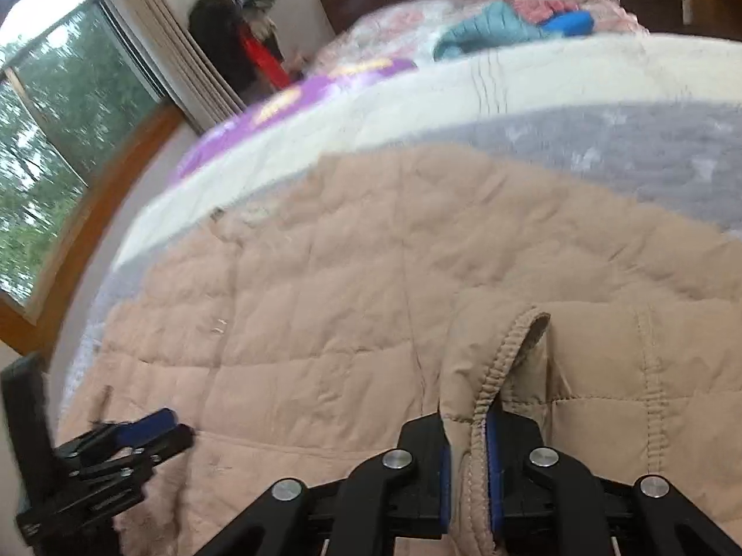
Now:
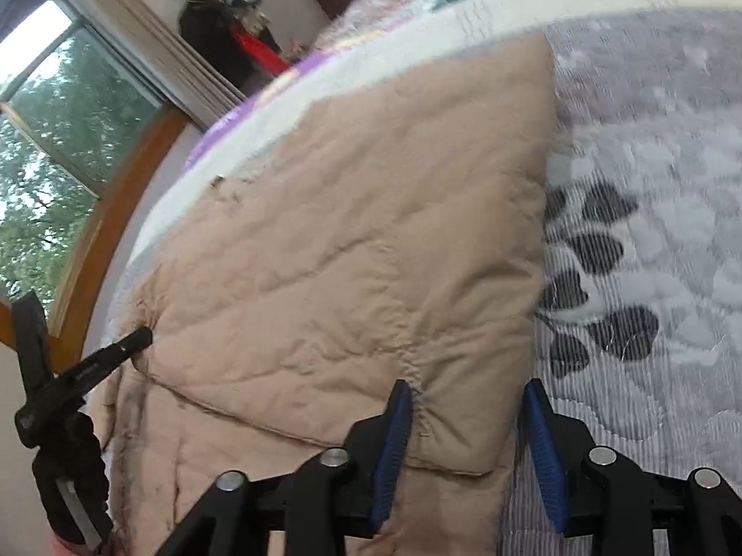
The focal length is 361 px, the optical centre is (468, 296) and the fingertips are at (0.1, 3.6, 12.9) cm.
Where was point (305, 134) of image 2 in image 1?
[314, 191]
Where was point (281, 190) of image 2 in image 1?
[287, 251]
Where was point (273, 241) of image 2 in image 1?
[281, 309]
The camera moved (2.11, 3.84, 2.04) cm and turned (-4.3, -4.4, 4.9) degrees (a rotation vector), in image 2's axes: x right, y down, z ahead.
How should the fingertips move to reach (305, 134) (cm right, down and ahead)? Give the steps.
Match in image 1: (314, 191)
Lens distortion: too large to triangulate
Estimated depth ≈ 26.2 cm
Right of the camera ≈ -13.9 cm
Down from the camera ≈ -13.9 cm
From the fingertips = (right, down, depth) − fingertips = (-13.9, -13.9, 26.2) − (0.1, 3.6, 12.9) = (-14.0, -17.5, 13.3) cm
Is that point where the fingertips would close? no
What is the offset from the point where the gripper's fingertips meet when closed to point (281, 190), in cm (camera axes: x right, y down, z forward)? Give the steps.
Match in image 1: (287, 251)
Lens distortion: too large to triangulate
Estimated depth ≈ 23.4 cm
Right of the camera ≈ -13.9 cm
Down from the camera ≈ -7.9 cm
From the fingertips = (right, down, depth) − fingertips = (-13.9, -7.9, 23.4) − (0.1, 3.6, 12.9) = (-14.0, -11.5, 10.5) cm
Is that point where the fingertips would close? no
